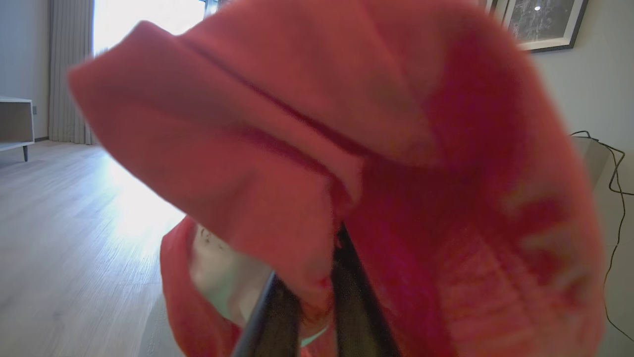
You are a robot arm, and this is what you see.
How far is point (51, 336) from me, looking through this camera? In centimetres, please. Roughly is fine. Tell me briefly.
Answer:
63 centimetres from the camera.
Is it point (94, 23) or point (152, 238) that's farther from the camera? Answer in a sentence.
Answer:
I think point (94, 23).
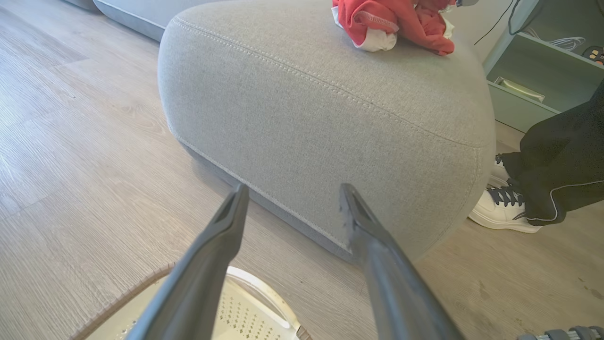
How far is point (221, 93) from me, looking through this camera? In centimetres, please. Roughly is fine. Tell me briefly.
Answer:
34 centimetres from the camera.
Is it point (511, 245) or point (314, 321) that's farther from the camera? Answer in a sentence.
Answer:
I think point (511, 245).
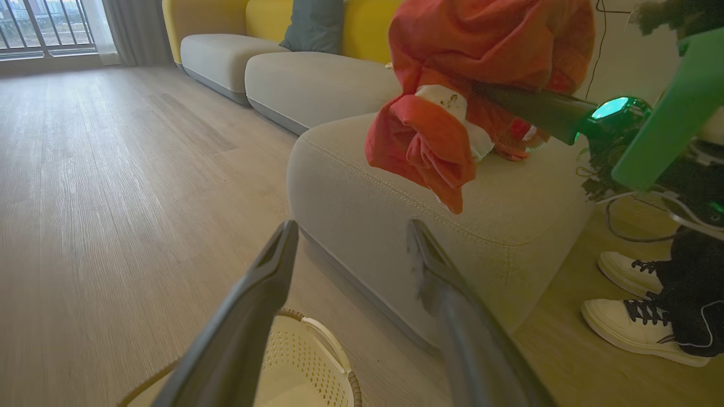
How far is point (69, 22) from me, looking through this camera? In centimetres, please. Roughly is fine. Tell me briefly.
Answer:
233 centimetres from the camera.
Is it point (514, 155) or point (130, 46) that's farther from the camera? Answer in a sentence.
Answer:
I think point (130, 46).
